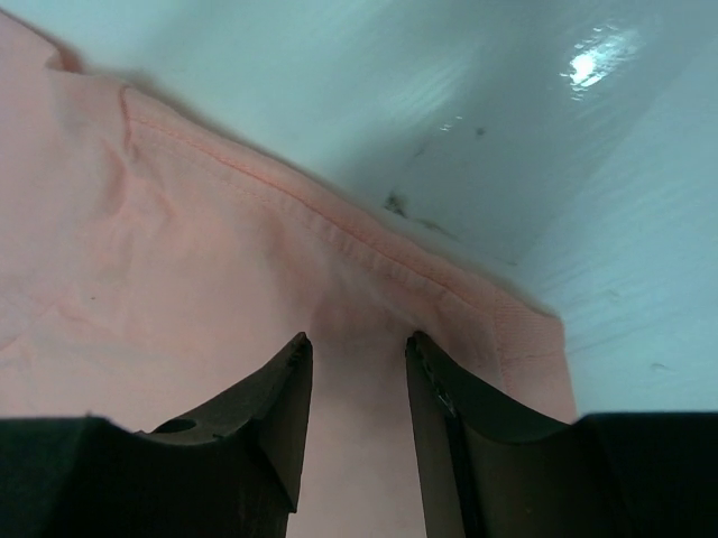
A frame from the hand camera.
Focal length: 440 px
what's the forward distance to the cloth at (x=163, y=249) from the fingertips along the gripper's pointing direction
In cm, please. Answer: 3.6 cm
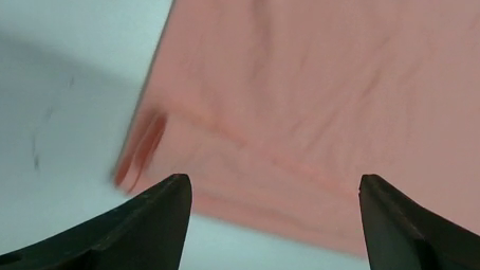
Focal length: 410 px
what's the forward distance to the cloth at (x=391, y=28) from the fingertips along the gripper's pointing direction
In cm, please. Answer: 20.4 cm
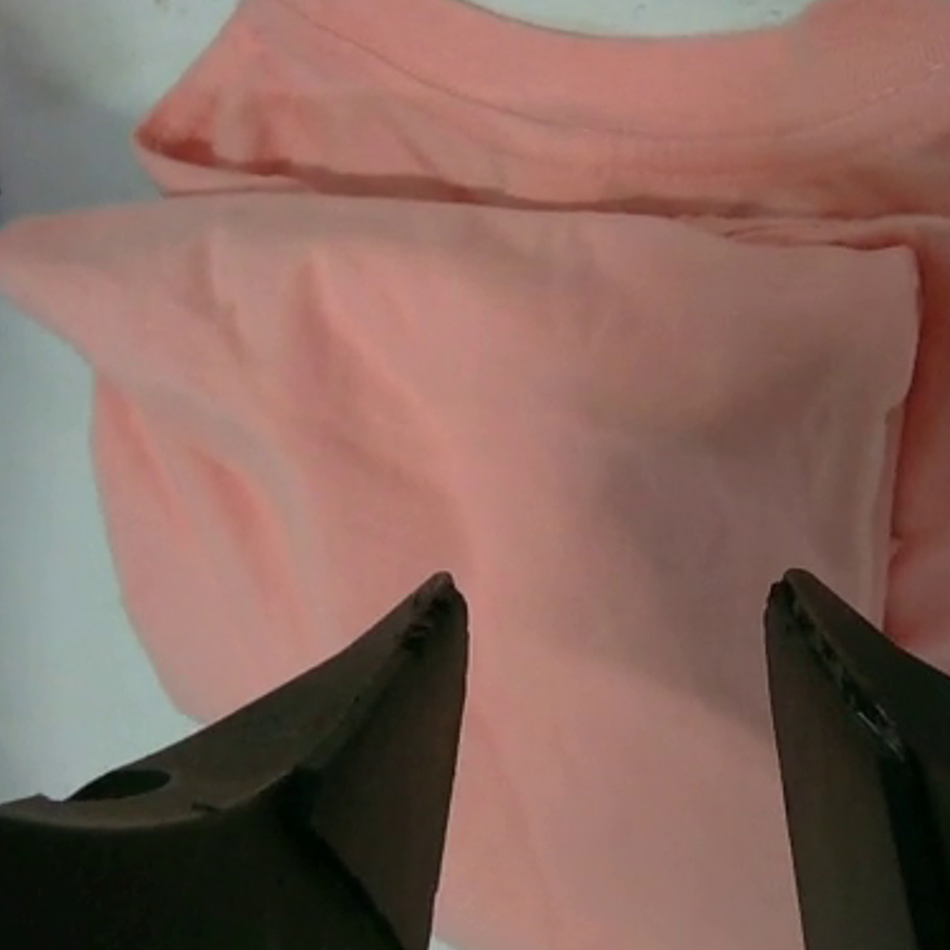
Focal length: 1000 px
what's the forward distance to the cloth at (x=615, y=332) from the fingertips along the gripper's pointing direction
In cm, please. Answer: 5.3 cm
